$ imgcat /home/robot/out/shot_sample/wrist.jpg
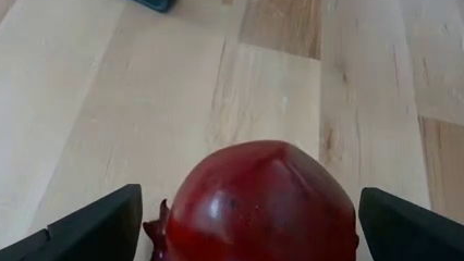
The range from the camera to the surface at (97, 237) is 7.4 cm.
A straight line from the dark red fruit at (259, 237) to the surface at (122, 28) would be 11.7 cm long.
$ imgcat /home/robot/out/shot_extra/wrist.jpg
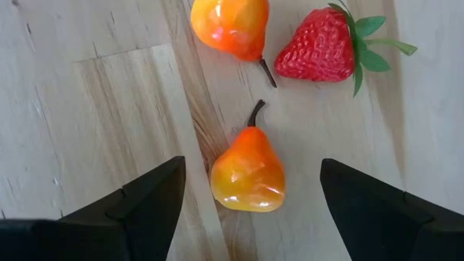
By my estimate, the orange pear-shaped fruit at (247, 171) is 9.6 cm from the camera.
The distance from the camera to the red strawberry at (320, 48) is 10.3 cm.
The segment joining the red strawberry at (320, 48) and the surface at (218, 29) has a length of 4.2 cm.
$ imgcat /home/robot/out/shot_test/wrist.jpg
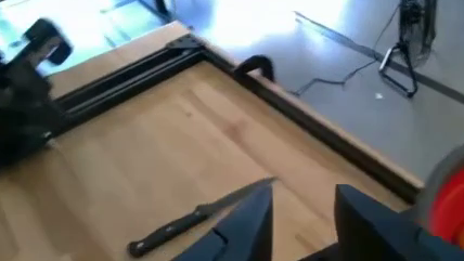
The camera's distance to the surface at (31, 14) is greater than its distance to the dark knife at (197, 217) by 253.2 cm.
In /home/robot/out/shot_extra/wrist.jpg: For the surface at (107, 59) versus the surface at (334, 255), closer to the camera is the surface at (107, 59).
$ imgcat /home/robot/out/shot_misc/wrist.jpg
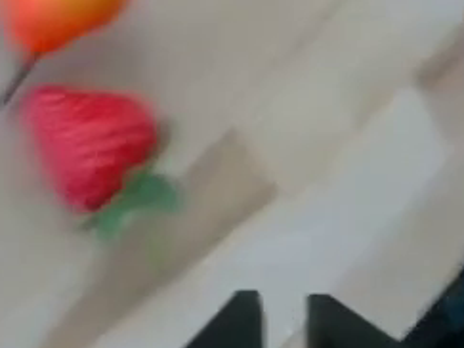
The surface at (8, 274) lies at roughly 16.8 cm from the camera.
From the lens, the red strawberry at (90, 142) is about 14.6 cm away.
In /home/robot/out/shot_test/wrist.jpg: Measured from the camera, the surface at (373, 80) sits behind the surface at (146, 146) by 139.3 cm.
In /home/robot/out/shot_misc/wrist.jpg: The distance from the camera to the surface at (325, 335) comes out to 8.2 cm.
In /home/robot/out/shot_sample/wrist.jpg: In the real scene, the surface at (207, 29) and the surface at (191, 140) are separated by 5.8 cm, point to point.
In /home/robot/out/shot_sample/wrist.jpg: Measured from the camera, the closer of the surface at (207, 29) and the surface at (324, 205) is the surface at (324, 205).
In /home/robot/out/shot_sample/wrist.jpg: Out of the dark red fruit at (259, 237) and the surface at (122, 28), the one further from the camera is the surface at (122, 28).
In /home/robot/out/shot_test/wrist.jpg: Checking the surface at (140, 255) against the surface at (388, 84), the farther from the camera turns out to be the surface at (388, 84).
